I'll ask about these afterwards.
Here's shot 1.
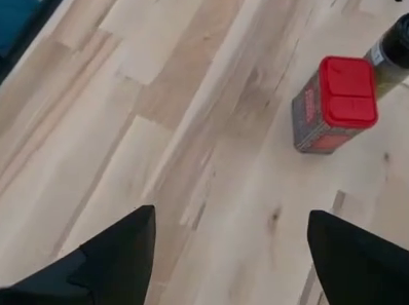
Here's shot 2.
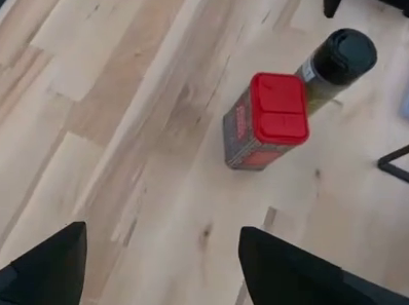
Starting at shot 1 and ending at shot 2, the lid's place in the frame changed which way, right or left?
Left.

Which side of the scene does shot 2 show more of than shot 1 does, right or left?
Right.

